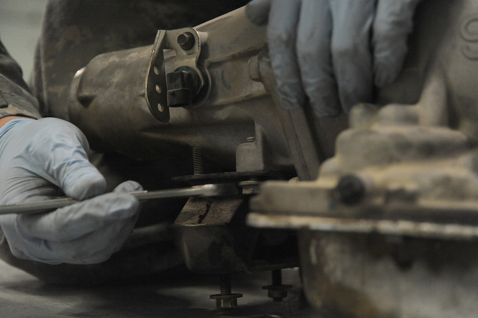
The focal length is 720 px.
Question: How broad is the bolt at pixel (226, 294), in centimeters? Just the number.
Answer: 2.4

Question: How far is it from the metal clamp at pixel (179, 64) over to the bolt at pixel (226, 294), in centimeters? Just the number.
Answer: 17.1

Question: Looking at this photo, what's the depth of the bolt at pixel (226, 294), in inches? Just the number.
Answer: 20.8

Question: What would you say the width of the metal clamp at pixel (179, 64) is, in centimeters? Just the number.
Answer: 4.2

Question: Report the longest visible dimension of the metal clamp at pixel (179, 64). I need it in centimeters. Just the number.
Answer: 6.8

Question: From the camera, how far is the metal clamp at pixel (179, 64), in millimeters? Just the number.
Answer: 526

